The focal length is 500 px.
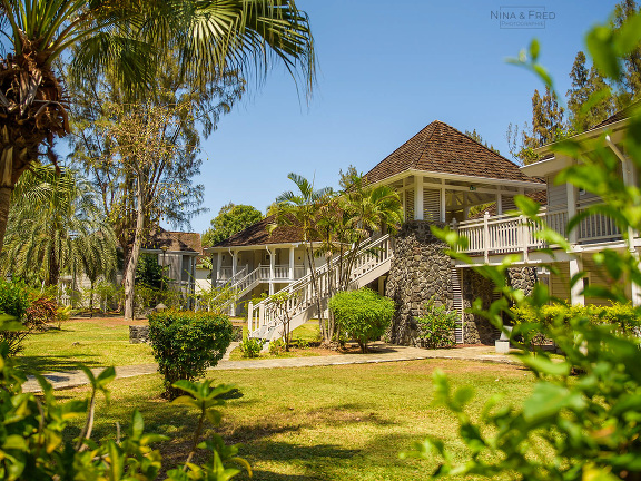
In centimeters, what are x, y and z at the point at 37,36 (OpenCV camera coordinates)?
(-337, -243, 579)

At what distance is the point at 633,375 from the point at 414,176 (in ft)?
52.7

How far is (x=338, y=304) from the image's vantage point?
14.6m

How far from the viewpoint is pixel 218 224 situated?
64956 millimetres

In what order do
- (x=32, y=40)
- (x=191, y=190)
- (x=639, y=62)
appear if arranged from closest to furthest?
(x=32, y=40) → (x=639, y=62) → (x=191, y=190)

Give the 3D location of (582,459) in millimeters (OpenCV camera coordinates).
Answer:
(480, 402, 947)

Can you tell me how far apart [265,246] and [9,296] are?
59.8 feet

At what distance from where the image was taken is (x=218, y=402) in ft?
5.62

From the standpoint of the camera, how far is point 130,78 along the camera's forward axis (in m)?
7.01

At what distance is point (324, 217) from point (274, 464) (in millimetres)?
10741

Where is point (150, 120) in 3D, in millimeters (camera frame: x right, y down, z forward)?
(-9714, -6833, 28160)

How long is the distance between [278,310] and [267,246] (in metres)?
13.7

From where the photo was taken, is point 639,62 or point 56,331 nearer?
point 56,331

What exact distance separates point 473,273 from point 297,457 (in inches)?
537

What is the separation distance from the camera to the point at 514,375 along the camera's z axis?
10.9 metres

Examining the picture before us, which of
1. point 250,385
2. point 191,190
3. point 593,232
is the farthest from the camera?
point 191,190

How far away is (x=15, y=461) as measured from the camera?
1.08 m

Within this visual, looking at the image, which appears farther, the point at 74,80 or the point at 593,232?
the point at 593,232

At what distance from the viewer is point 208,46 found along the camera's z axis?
5583 mm

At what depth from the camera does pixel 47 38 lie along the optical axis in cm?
580

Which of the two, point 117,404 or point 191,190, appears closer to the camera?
point 117,404

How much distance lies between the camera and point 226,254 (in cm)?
3576

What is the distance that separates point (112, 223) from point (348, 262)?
20.3 m
